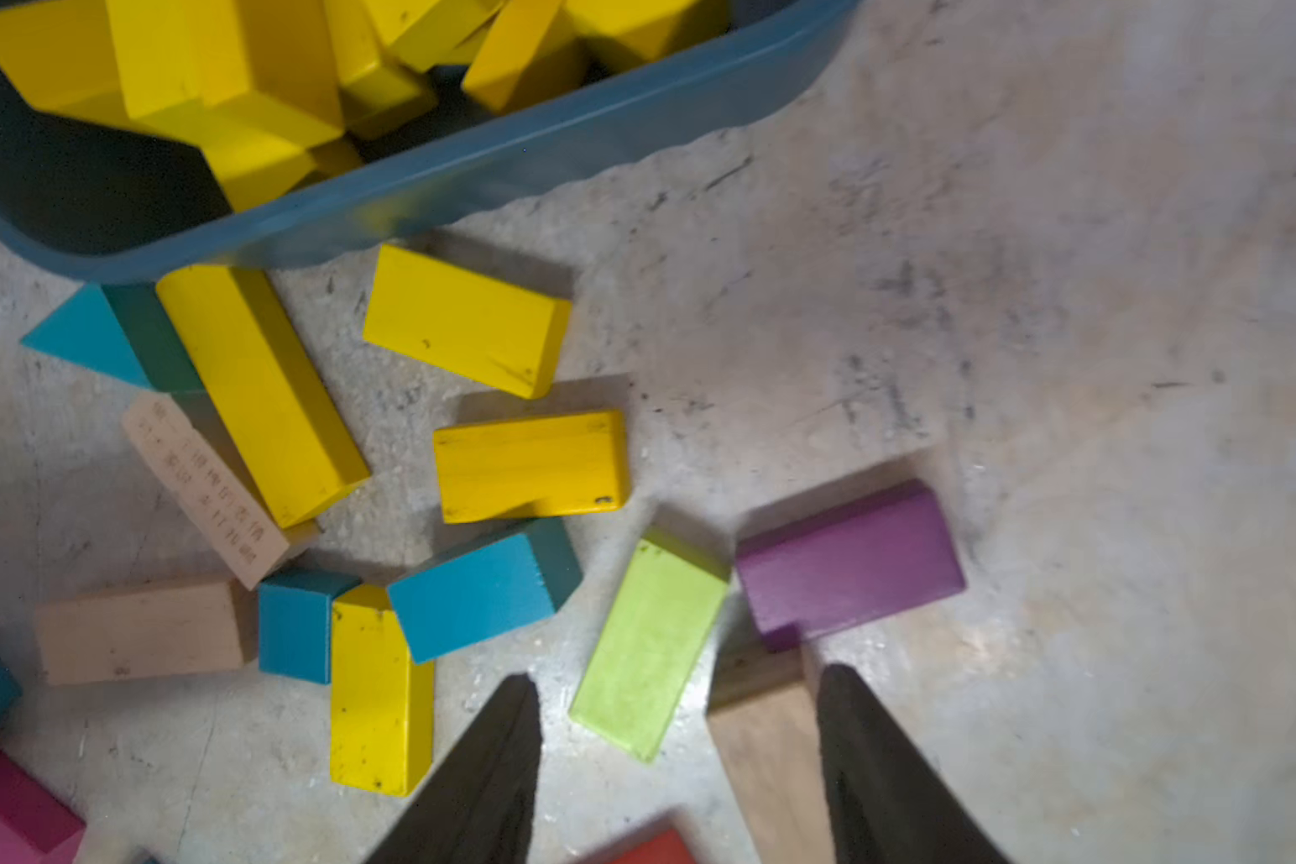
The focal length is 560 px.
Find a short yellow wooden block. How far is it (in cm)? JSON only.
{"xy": [546, 466], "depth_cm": 17.3}
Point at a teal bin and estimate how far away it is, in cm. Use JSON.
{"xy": [105, 204], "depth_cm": 15.9}
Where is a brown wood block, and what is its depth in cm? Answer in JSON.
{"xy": [172, 627], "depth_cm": 20.2}
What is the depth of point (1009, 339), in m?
0.16
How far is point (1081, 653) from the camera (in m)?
0.17
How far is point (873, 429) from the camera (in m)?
0.17
